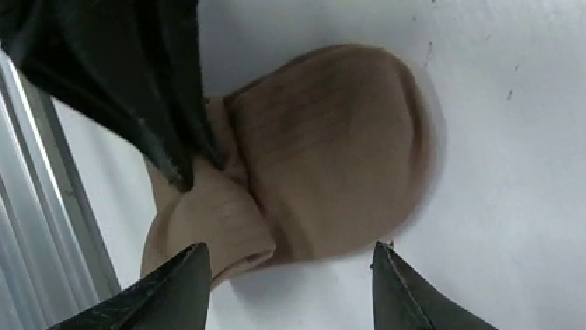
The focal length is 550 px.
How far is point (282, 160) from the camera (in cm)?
23.9
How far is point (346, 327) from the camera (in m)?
0.245
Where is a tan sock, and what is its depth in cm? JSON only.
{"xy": [327, 138], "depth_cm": 22.5}
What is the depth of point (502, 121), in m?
0.208
